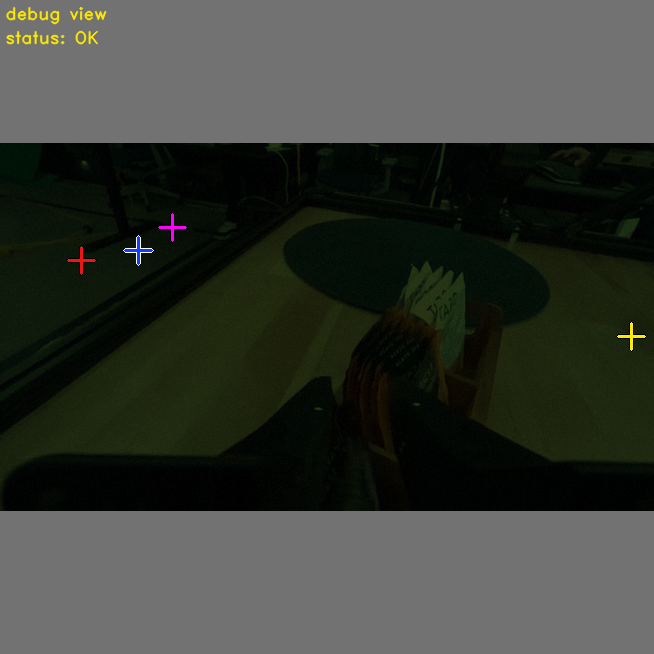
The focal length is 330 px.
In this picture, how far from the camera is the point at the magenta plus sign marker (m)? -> ~2.81 m
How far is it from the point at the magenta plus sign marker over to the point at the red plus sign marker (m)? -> ~0.81 m
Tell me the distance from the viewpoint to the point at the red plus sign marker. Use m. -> ~2.18 m
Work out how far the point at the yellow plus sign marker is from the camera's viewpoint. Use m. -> ~0.36 m
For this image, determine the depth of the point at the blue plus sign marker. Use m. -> ~2.39 m
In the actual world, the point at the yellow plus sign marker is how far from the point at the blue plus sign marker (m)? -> ~2.73 m
